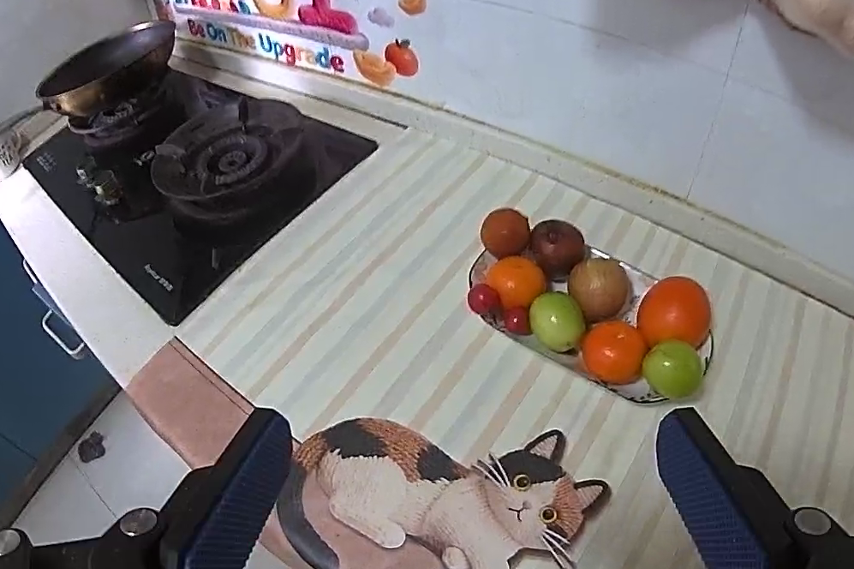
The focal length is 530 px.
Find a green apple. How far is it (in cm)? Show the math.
Pixel: (555, 317)
Edges: (535, 298), (578, 341)
Apparent size = sqrt((578 - 535)**2 + (341 - 298)**2) = 61 px
Actual size ~ 6.0 cm
Distance = focal length * actual size / apparent size = 530 * 6.0 / 61 = 52.1 cm
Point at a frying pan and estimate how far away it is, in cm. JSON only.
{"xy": [108, 62], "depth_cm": 84.6}
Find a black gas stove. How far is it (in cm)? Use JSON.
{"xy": [175, 182], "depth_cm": 67.3}
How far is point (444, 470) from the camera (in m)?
0.46
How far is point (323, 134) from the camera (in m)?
0.79
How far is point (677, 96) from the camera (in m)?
0.55
